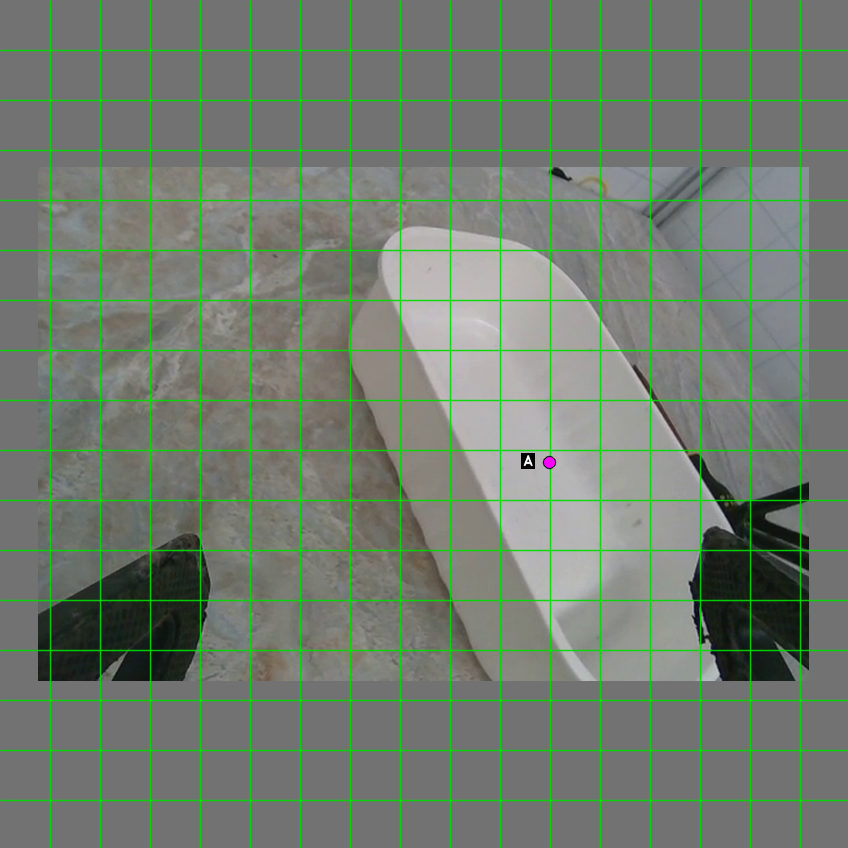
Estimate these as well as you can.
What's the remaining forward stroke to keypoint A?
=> The axial distance from the jaws to keypoint A is 7.7 inches.
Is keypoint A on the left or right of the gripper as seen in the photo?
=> For alignment with keypoint A, the direction of travel is right.
